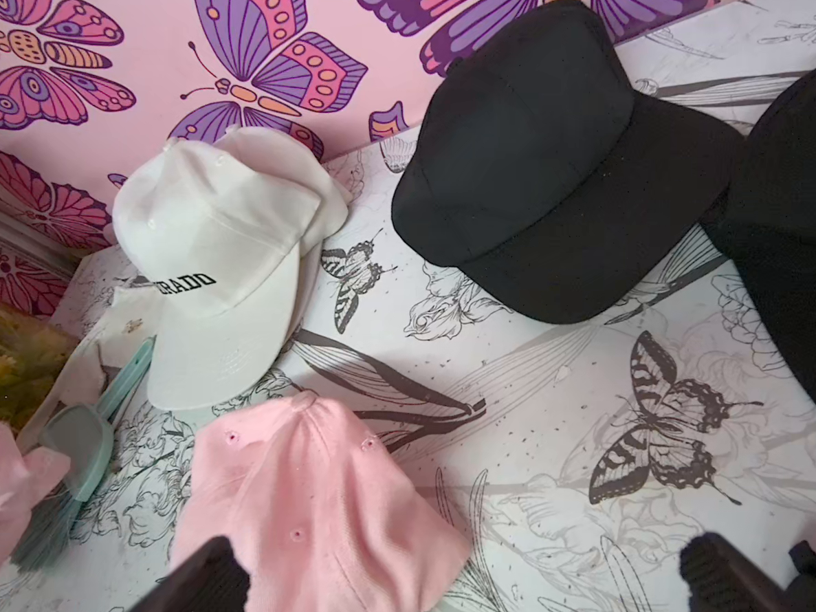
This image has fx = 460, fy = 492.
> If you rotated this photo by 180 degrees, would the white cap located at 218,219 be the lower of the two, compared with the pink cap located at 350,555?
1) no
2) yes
2
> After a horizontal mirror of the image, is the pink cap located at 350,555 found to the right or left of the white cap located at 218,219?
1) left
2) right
1
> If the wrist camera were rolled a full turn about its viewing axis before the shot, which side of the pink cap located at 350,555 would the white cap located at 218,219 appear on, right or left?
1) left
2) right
1
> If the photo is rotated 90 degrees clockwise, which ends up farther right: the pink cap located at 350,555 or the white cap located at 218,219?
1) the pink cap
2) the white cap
2
